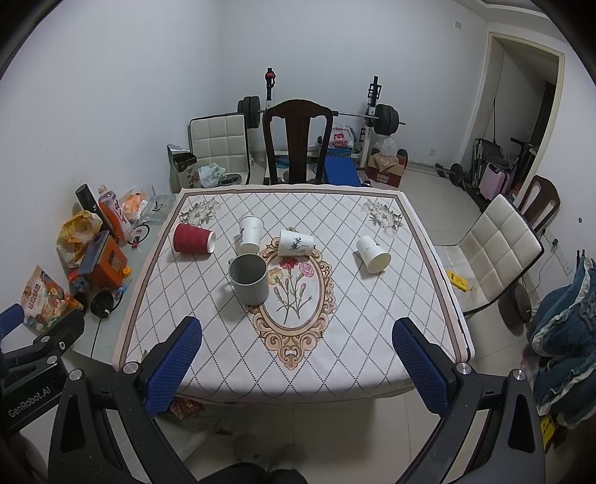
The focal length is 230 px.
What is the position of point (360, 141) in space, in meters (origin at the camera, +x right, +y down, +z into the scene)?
(0.678, -1.184, 2.182)

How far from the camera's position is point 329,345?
0.464m

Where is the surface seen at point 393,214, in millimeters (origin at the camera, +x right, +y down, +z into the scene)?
(341, -135, 757)

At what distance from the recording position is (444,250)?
3.508 feet

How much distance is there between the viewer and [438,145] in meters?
2.295

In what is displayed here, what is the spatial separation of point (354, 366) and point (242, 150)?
1413 mm

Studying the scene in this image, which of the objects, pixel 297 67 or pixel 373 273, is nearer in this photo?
pixel 373 273

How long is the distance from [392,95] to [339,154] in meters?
0.977

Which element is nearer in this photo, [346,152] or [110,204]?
[110,204]

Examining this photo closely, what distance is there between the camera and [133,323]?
1.515 ft

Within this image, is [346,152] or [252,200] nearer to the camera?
[252,200]

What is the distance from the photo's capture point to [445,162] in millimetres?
2480

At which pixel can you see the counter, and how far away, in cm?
[428,298], 53.9 cm

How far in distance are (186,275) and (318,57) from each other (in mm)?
2256

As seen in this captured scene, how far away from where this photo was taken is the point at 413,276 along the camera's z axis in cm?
58.6

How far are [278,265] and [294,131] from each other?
977 mm

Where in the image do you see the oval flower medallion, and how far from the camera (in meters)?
(294, 294), 0.544 meters

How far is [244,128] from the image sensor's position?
4.262ft

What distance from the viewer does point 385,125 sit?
70.12 inches
